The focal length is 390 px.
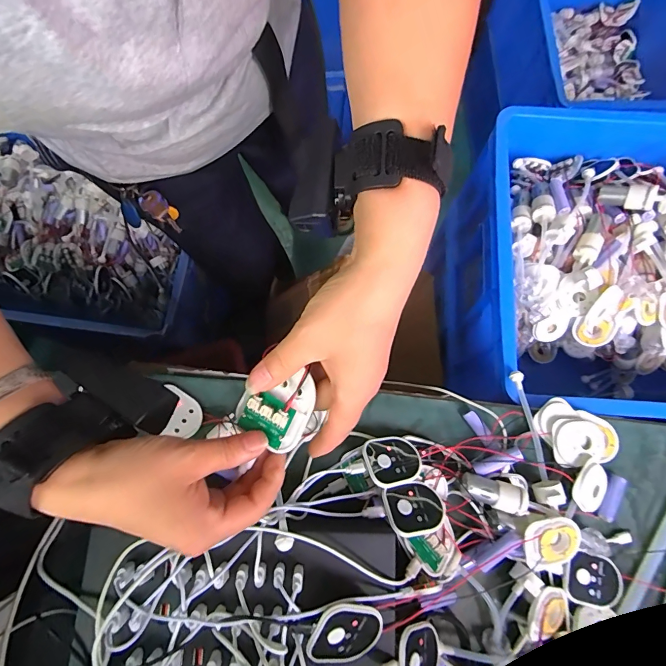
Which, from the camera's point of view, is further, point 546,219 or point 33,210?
point 33,210

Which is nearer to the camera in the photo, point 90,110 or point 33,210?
point 90,110

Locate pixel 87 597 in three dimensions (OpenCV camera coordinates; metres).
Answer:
(-0.190, 0.205, 0.298)

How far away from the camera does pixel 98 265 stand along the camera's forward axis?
78.5cm

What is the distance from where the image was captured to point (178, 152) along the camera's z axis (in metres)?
0.360

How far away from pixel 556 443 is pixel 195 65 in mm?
453

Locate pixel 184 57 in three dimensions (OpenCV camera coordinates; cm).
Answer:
(-7.5, -13.9, 19.5)

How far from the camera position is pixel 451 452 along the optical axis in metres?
0.414

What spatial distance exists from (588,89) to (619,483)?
1.163 m

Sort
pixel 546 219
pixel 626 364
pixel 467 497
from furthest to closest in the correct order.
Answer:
pixel 626 364 > pixel 546 219 > pixel 467 497

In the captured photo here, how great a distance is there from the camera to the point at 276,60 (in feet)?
1.165

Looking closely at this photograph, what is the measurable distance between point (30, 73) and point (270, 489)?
23.6cm

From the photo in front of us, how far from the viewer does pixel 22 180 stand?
2.581 feet

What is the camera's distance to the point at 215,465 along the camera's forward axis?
225 mm

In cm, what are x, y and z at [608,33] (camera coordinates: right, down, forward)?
(80.8, -87.7, 112.9)

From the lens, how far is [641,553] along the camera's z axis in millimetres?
402

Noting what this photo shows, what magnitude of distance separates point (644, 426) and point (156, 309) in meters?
0.888

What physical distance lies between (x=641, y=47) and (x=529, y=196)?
1.011 meters

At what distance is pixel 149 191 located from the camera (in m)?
0.443

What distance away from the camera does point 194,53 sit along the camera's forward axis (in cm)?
19.6

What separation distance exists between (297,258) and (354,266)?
115.4cm

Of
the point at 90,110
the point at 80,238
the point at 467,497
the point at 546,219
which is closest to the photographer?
the point at 90,110

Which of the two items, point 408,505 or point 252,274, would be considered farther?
point 252,274
